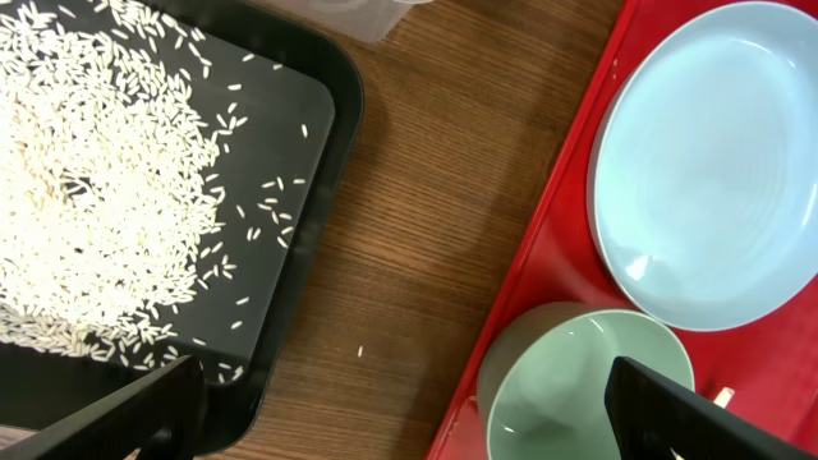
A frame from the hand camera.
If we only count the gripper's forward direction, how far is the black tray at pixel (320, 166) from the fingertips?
0.126 m
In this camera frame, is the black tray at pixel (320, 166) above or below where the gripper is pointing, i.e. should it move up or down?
Up
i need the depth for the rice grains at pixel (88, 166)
0.182 m
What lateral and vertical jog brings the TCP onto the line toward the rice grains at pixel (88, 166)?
Left: 0.142 m; up: 0.018 m
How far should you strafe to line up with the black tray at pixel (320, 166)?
Left: 0.044 m
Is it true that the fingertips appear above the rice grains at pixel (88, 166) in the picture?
No
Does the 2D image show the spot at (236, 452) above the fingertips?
No
